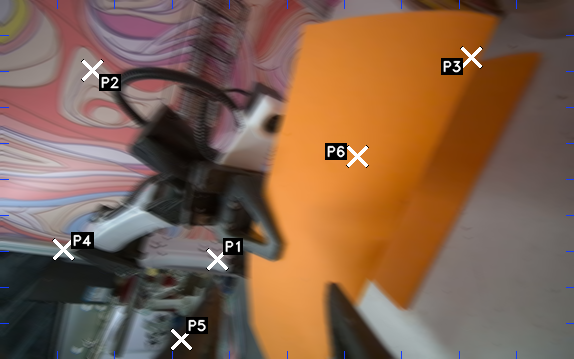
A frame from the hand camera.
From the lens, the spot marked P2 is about 584mm away.
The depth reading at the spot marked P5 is 63mm.
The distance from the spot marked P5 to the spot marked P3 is 131mm.
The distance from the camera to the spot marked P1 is 479mm.
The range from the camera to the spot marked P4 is 649mm.
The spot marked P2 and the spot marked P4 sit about 537mm from each other.
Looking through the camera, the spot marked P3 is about 70mm away.
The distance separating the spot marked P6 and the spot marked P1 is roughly 460mm.
